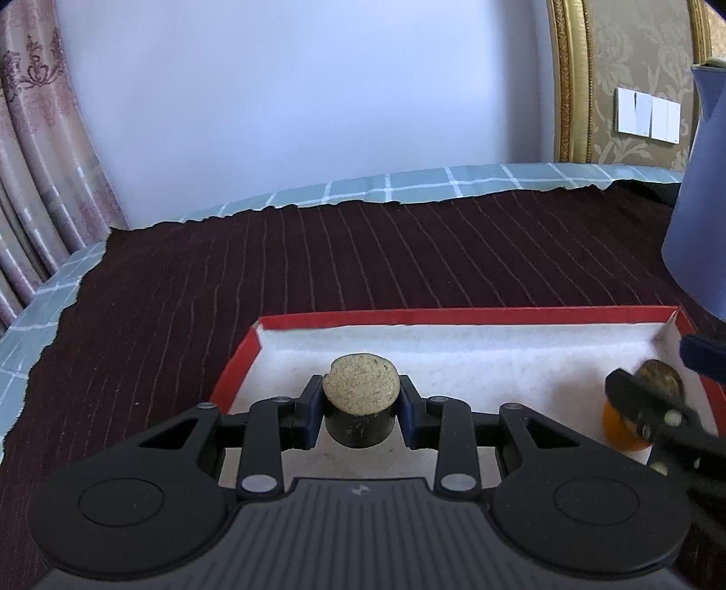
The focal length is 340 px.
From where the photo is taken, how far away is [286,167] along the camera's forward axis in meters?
0.74

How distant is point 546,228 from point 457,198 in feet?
0.36

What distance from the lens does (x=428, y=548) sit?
4.2 centimetres

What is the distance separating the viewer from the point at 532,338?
0.658ft

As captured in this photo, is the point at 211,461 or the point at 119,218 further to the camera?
the point at 119,218

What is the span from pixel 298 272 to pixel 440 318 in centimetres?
16.4

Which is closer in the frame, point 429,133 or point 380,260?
point 380,260

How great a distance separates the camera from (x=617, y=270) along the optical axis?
249mm

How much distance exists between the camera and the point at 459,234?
1.065ft

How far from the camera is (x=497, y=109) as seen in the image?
570 mm

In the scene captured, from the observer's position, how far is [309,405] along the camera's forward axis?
4.23 inches

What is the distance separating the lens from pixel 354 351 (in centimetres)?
23.0

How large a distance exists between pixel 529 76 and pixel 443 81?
181 mm

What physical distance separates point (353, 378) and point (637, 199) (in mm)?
452

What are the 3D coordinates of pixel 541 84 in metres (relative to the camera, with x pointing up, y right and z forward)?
(0.425, 0.354, 0.494)

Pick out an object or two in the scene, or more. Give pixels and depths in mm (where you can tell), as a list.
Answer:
- brown fruit [660,379]
- red-rimmed white tray [454,315]: 205 mm
- orange [613,425]: 139 mm

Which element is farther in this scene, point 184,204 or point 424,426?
point 184,204

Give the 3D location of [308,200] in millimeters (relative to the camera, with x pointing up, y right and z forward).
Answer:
(142, -73, 457)
